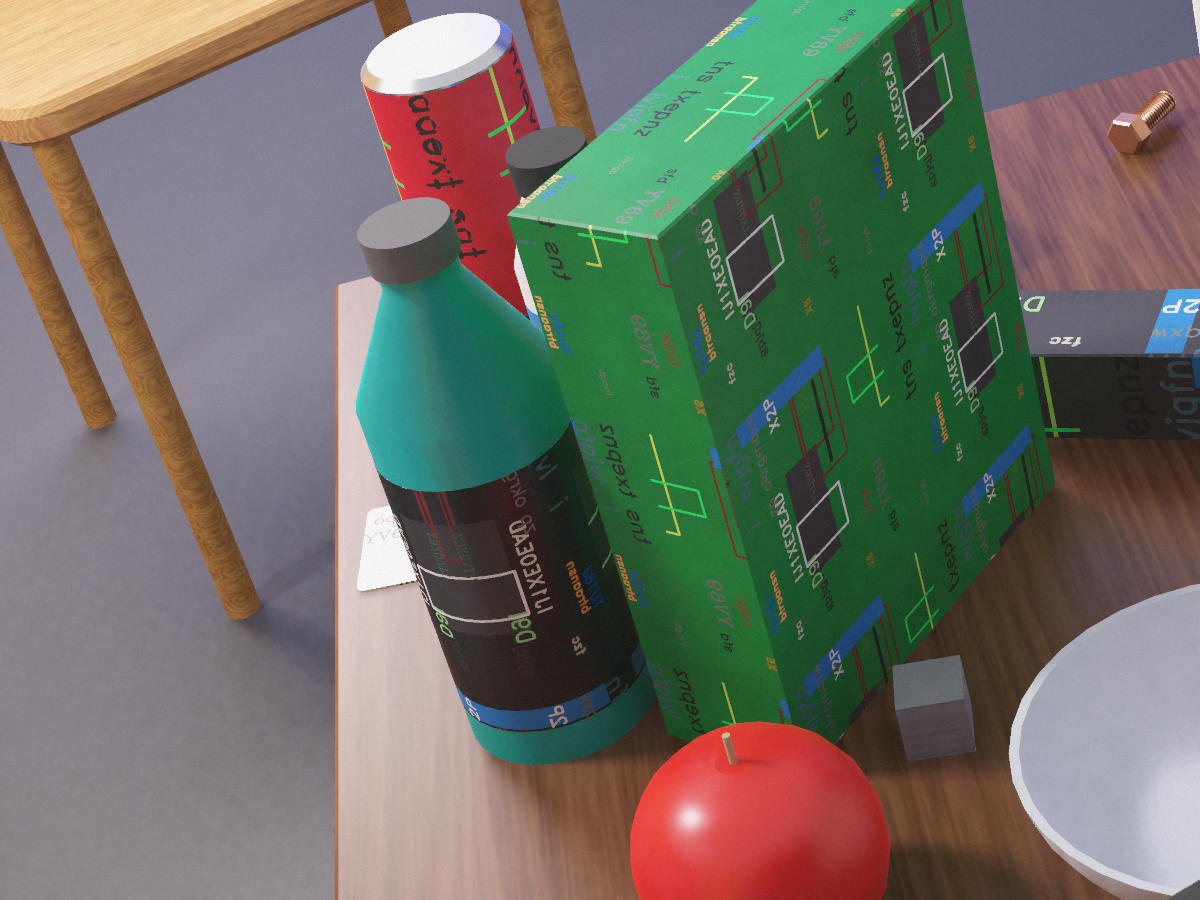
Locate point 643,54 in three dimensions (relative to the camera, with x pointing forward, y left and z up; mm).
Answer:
(2746, -45, 409)

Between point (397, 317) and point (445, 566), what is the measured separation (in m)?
0.09

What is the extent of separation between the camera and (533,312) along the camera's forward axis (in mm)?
977

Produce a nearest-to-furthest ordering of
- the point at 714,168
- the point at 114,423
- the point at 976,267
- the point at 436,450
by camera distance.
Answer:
the point at 714,168 → the point at 436,450 → the point at 976,267 → the point at 114,423

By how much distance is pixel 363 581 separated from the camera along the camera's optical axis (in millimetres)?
1016

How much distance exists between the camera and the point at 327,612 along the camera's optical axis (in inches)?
81.42

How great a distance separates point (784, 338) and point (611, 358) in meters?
0.06

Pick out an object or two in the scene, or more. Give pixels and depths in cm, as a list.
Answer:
- can [456,130]: 109.3 cm
- bottle [494,501]: 84.0 cm

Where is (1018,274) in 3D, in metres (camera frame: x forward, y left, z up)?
(1.079, -0.170, 0.071)

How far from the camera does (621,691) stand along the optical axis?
2.940 feet

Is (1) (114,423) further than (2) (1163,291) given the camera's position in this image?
Yes

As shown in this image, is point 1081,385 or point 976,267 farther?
point 1081,385

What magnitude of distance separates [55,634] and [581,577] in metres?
1.35

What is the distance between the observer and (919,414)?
876 millimetres

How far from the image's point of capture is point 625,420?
31.82 inches

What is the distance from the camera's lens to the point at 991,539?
3.043 feet

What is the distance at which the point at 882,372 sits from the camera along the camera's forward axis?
2.800ft

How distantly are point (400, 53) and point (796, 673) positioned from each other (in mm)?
384
